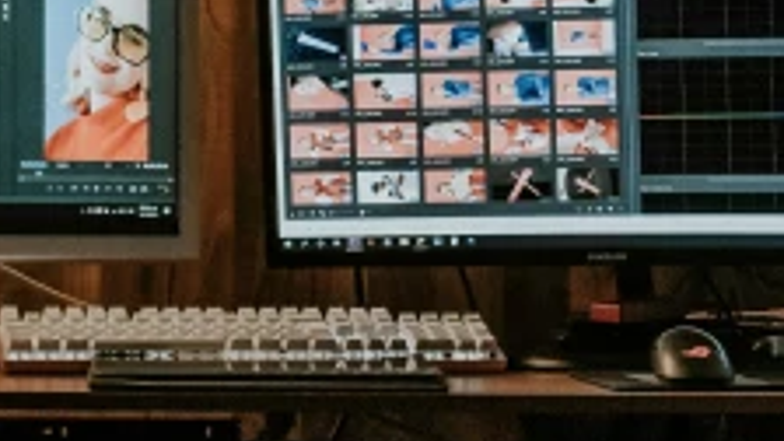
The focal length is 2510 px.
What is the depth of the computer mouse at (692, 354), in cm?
240.0
